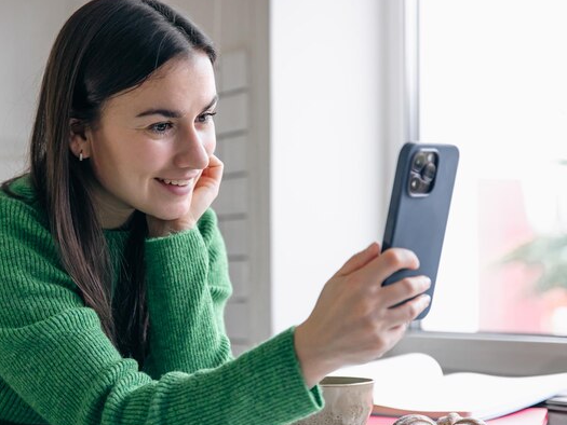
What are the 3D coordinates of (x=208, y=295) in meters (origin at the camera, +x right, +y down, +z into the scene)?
(-0.11, 0.12, 1.29)

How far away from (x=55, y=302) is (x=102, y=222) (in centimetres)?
31

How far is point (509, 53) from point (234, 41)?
1.82 feet

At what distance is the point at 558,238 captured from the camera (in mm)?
1701

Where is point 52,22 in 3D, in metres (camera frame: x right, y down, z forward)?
(-0.50, -0.41, 1.93)

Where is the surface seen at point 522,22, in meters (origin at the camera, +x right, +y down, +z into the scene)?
(0.48, -0.38, 1.79)

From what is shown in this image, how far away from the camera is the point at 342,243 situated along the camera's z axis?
186 cm

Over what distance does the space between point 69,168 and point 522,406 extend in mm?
707

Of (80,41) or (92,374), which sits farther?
(80,41)

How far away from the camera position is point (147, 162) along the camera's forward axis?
1139 millimetres

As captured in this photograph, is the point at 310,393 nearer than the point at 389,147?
Yes

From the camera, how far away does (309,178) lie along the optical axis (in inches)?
71.0

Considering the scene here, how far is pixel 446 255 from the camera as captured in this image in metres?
1.90

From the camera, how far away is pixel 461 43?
1.89m

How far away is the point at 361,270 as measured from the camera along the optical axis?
31.3 inches

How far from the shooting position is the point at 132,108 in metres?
1.12

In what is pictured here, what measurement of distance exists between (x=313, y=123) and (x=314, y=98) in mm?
50

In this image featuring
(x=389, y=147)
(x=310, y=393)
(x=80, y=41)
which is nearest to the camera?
(x=310, y=393)

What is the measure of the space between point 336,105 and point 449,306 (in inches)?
19.2

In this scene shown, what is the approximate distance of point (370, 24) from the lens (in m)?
1.93

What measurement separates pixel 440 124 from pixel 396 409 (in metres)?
0.88

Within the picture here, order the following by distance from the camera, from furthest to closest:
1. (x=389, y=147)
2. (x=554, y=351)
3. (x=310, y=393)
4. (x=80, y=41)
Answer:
(x=389, y=147) > (x=554, y=351) > (x=80, y=41) > (x=310, y=393)

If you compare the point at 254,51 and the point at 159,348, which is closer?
the point at 159,348
